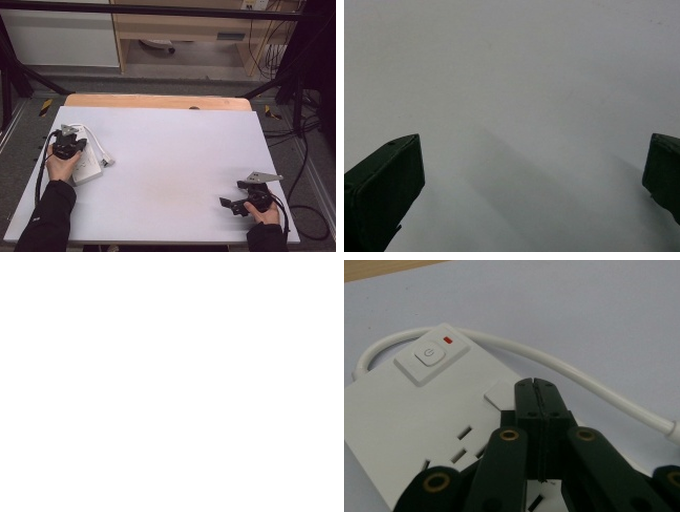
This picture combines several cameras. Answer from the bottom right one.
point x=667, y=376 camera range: 15cm
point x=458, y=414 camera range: 11cm
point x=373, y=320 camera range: 19cm
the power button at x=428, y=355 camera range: 13cm
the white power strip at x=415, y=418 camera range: 11cm
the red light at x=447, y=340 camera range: 14cm
